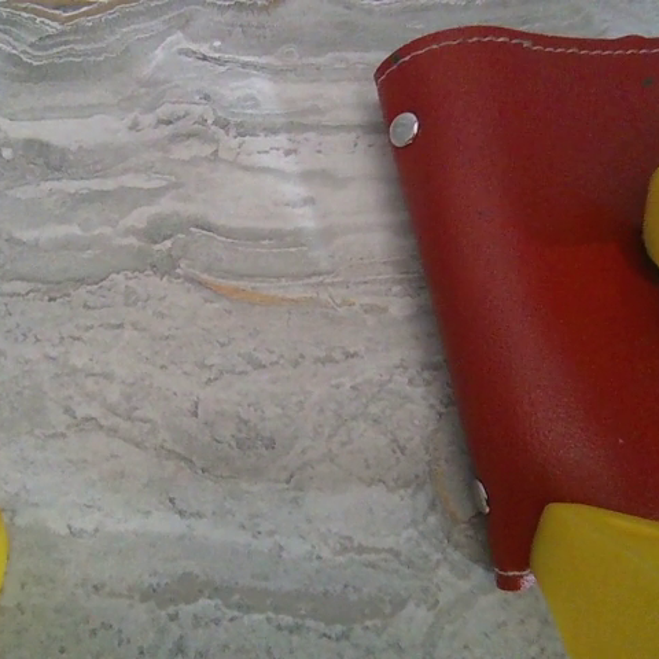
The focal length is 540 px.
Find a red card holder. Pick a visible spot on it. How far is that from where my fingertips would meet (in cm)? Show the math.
Where the fingertips would meet: at (271, 533), depth: about 9.3 cm
Red card holder: at (533, 157), depth: about 10.8 cm
Ahead = object depth - fingertip depth = 10.8 - 9.3 = 1.5 cm
Right of the fingertips: about 5.3 cm
Down from the fingertips: about -7.0 cm
Total distance = sqrt(ahead^2 + right^2 + down^2) = sqrt(1.5^2 + 5.3^2 + (-7.0)^2) = 8.9 cm
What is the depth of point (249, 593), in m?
0.096
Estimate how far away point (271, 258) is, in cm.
11.2
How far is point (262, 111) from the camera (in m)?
0.121
